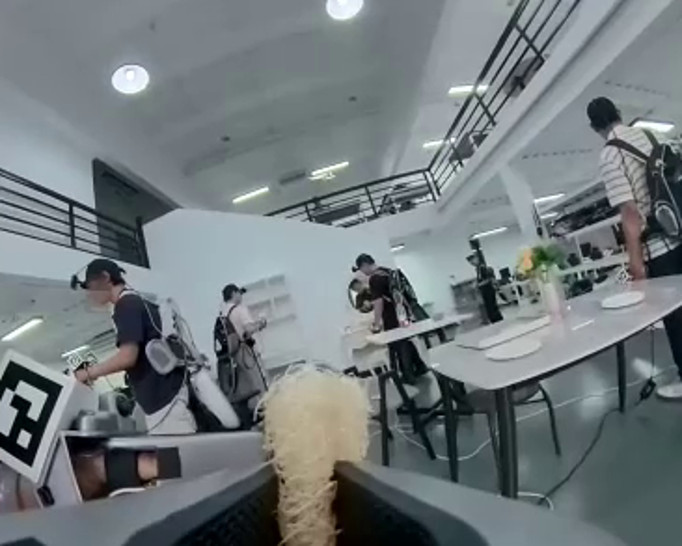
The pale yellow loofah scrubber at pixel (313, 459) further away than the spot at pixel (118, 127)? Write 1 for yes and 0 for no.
0
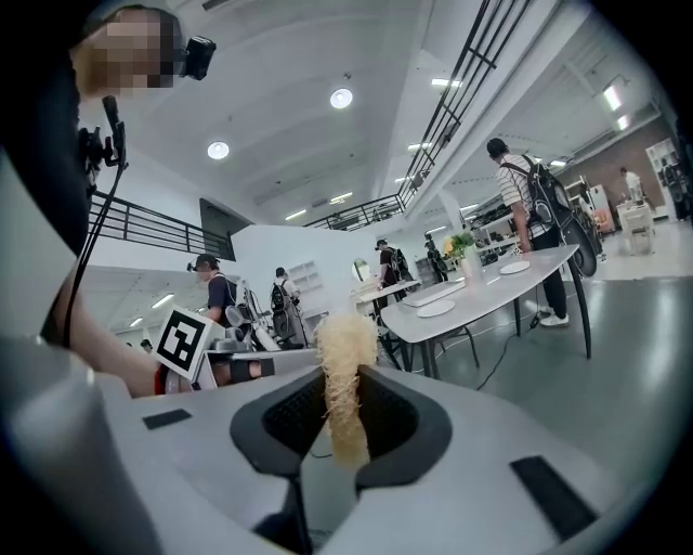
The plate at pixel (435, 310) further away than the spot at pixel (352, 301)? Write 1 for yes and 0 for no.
0
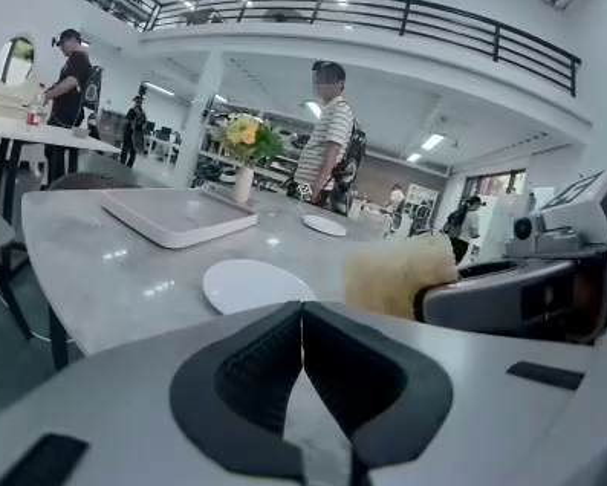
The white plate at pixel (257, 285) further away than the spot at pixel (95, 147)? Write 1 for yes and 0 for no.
0
